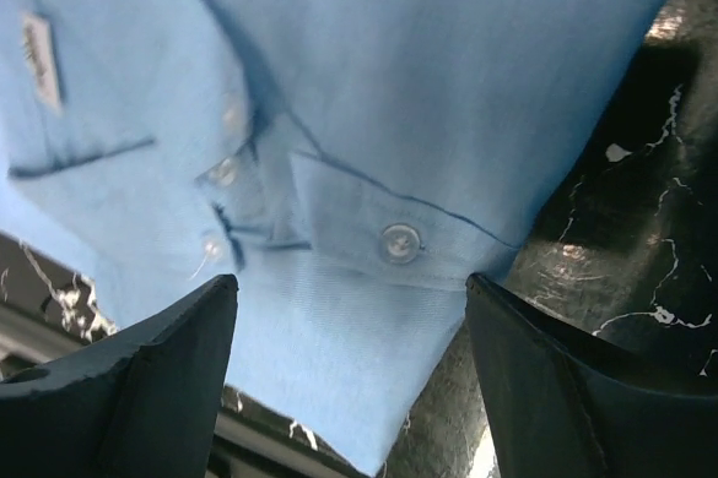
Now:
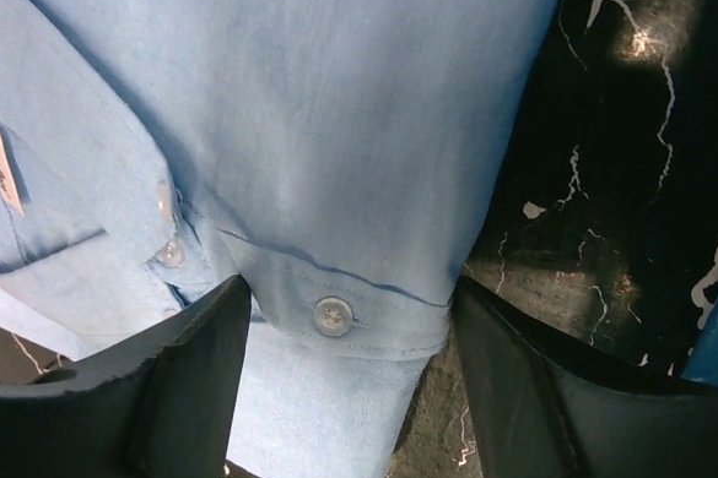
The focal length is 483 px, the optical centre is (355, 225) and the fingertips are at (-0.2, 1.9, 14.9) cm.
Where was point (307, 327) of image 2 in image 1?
[368, 253]
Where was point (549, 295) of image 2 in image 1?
[615, 246]
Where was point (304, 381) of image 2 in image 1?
[350, 312]
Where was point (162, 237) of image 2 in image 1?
[221, 152]
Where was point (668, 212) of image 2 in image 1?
out of view
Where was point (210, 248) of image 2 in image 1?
[269, 169]
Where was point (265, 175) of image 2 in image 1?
[348, 95]
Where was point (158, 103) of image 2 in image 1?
[237, 4]
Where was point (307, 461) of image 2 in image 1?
[333, 395]
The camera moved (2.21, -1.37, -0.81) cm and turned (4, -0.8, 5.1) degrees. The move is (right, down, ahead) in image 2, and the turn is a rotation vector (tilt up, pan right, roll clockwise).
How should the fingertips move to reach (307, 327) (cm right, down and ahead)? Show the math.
Match in image 1: (368, 253)
Lens distortion: small
Without the rotation = (368, 253) rotated by (-4, 0.8, -5.1) degrees = (379, 285)
Parallax in x = 379 - 307 = 72 px
Pixels from centre = 379 - 355 = 24 px
Depth = (focal length * move right - pixels from centre * move ahead) / parallax = (483 * 2.21 - 24 * (-0.81)) / 72 = (1067.43 - (-19.44)) / 72 = 1086.87 / 72 = 15.1 cm
Right of the camera = (x - centre x) * depth / focal length = (307 - 355) * 15.1 / 483 = -1.5 cm
Down from the camera = (y - centre y) * depth / focal length = (327 - 225) * 15.1 / 483 = 3.2 cm
From the fingertips = (right, down, depth) - fingertips = (-1.5, 3.2, 15.1) - (-0.2, 1.9, 14.9) = (-1.3, 1.3, 0.2) cm
Is that point where the fingertips would close? yes
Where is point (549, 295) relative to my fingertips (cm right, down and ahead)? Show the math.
Match in image 1: (615, 246)
Lens distortion: small
Without the rotation = (615, 246) rotated by (-4, 0.8, -5.1) degrees = (627, 256)
Parallax in x = 627 - 549 = 78 px
Pixels from centre = 627 - 355 = 272 px
Depth = (focal length * move right - pixels from centre * move ahead) / parallax = (483 * 2.21 - 272 * (-0.81)) / 78 = (1067.43 - (-220.32)) / 78 = 1287.75 / 78 = 16.5 cm
Right of the camera = (x - centre x) * depth / focal length = (549 - 355) * 16.5 / 483 = 6.6 cm
Down from the camera = (y - centre y) * depth / focal length = (295 - 225) * 16.5 / 483 = 2.4 cm
From the fingertips = (right, down, depth) - fingertips = (6.6, 2.4, 16.5) - (-0.2, 1.9, 14.9) = (6.8, 0.5, 1.6) cm
Is that point where the fingertips would close? no
